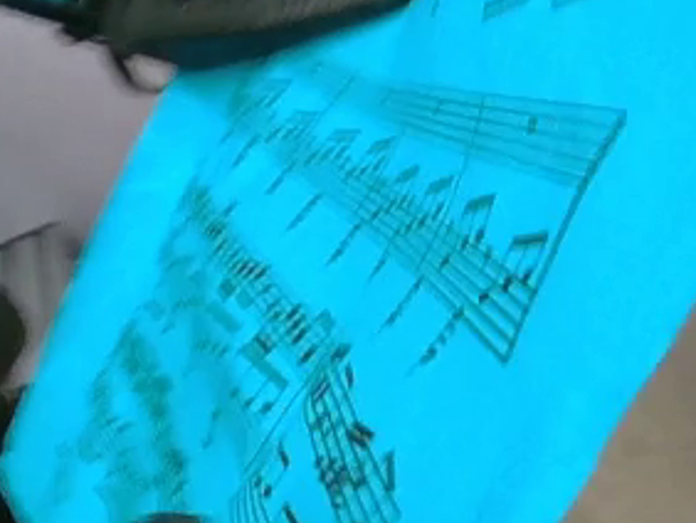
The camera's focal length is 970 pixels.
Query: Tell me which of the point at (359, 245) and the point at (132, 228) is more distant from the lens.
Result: The point at (132, 228)
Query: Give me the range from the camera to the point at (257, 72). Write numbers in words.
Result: Twenty-two centimetres
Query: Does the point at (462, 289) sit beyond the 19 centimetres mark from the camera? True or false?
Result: False
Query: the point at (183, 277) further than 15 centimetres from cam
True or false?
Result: True
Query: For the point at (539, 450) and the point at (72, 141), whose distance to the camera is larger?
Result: The point at (72, 141)
